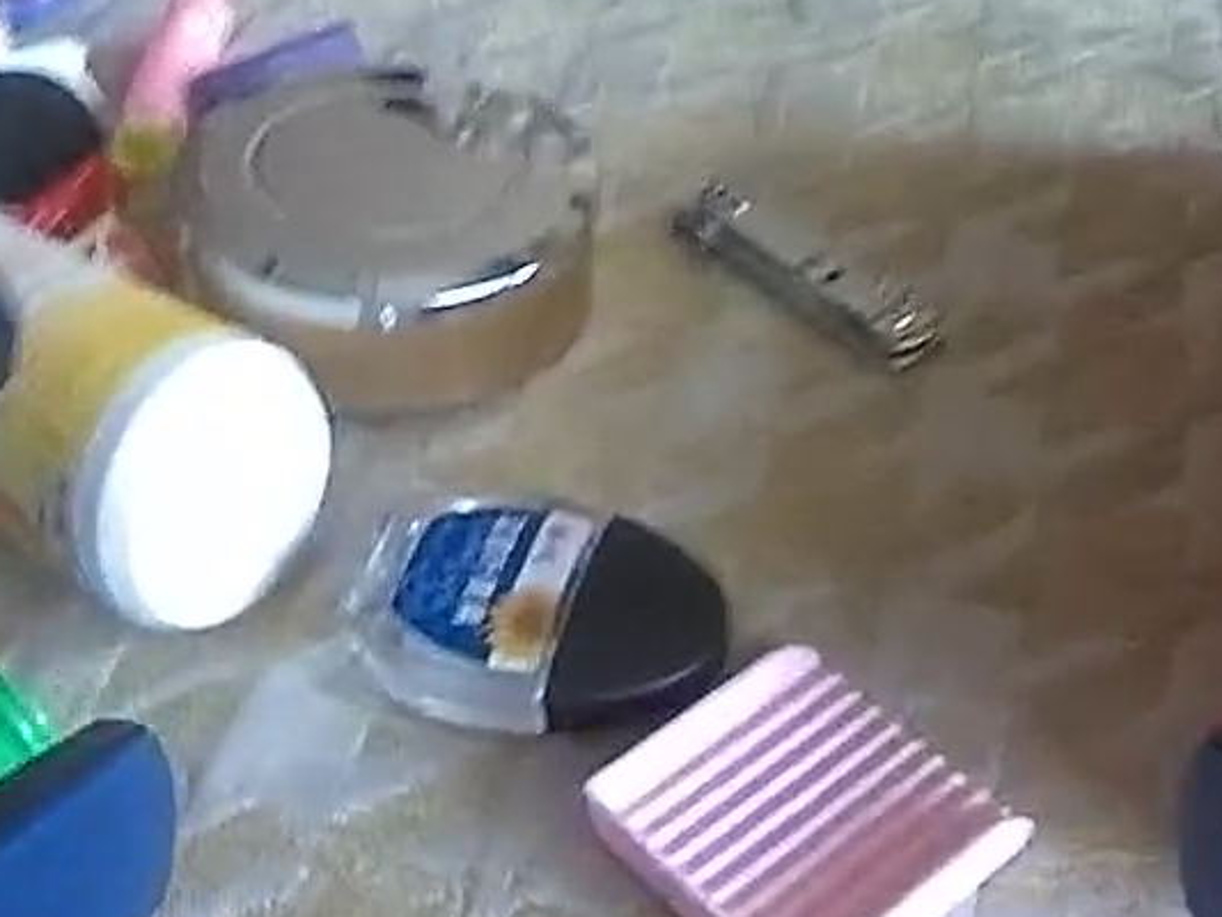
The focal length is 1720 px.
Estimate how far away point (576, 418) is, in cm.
28.7
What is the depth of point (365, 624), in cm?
23.7
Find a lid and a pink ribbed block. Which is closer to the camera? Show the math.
Lid: pixel (356, 202), depth ≈ 29.7 cm
Pink ribbed block: pixel (778, 812), depth ≈ 21.5 cm
Comparison: 21.5 < 29.7
Closer to the camera: pink ribbed block
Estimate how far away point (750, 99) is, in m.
0.36
